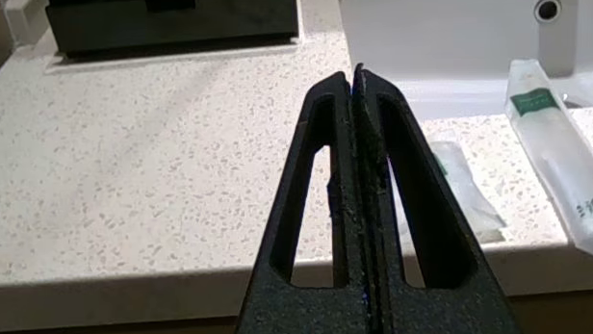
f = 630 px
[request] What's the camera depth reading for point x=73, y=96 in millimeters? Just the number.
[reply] 507
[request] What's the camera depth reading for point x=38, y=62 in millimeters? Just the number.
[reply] 567
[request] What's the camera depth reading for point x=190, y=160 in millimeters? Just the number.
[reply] 422
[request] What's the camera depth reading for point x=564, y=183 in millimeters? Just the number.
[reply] 355
